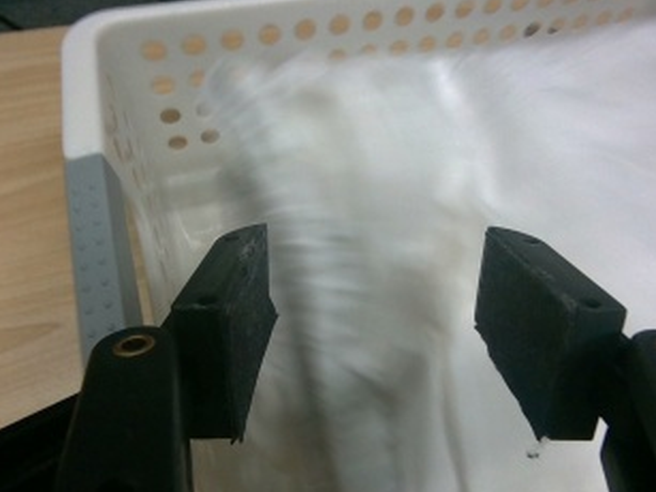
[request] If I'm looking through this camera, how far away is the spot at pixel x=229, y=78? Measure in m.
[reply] 0.195m
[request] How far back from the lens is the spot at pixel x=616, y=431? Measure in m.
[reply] 0.070m
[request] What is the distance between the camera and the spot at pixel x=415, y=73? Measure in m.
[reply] 0.229m
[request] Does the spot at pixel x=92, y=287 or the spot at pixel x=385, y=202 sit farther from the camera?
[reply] the spot at pixel x=385, y=202
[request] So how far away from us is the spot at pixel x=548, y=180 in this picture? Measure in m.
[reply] 0.237m
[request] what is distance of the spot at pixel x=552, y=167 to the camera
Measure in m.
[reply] 0.240m
